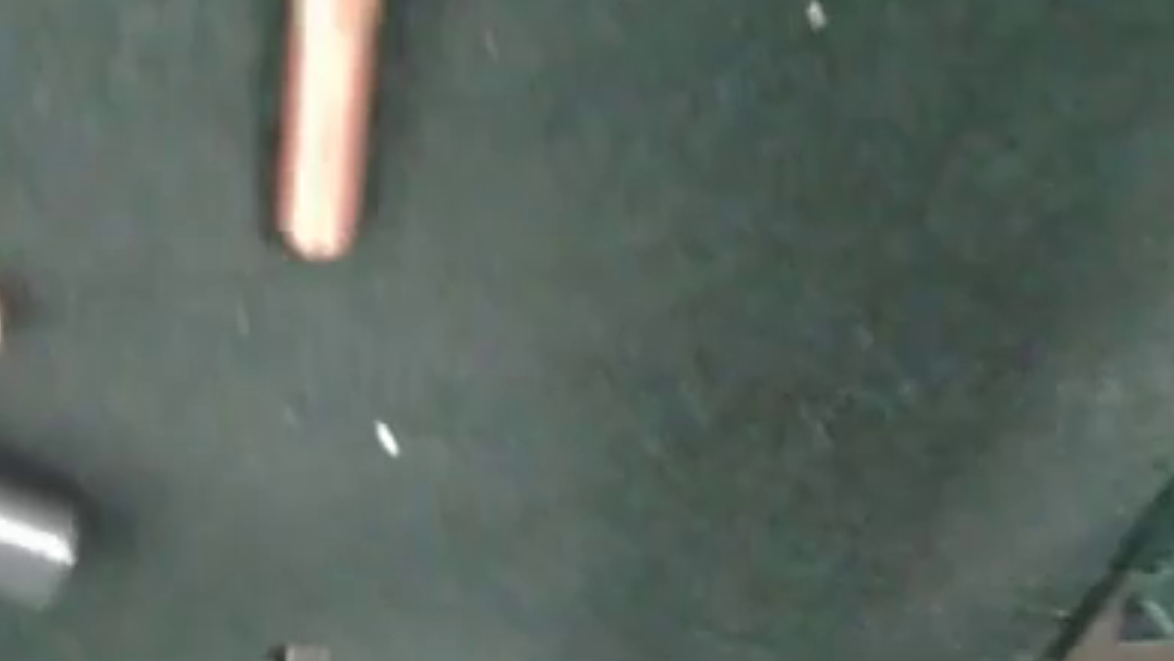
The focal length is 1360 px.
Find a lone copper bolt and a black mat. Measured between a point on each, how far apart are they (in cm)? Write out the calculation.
Lone copper bolt: at (334, 10), depth ≈ 15.8 cm
Black mat: at (764, 250), depth ≈ 18.0 cm
Gap in the image plane ≈ 6.0 cm
Depth gap = 18.0 − 15.8 = 2.2 cm
Total distance = √(gap in the image plane² + depth gap²) = √(6.0² + 2.2²) = 6.4 cm
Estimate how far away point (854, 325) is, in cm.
18.8
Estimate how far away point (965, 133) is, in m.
0.17
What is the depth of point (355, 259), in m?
0.18
